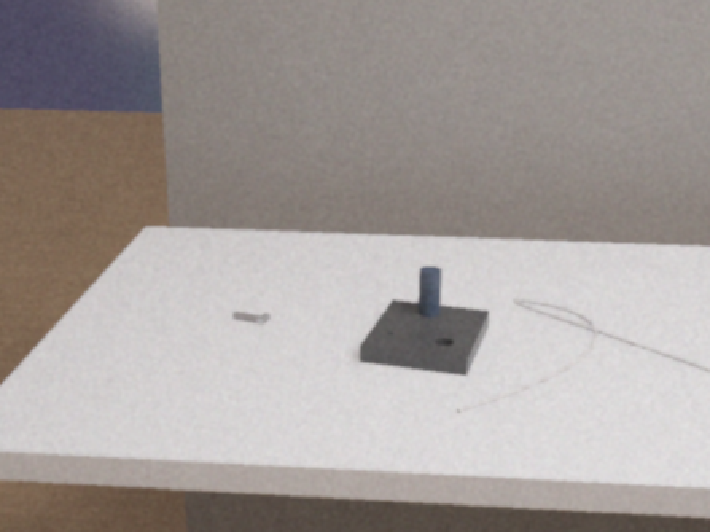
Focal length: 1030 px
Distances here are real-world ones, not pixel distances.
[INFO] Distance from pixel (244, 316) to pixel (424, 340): 0.201 m
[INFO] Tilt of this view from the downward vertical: 71 degrees
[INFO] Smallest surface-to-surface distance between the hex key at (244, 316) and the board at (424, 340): 0.117 m
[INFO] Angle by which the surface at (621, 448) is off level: 0 degrees
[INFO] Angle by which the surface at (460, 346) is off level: 0 degrees
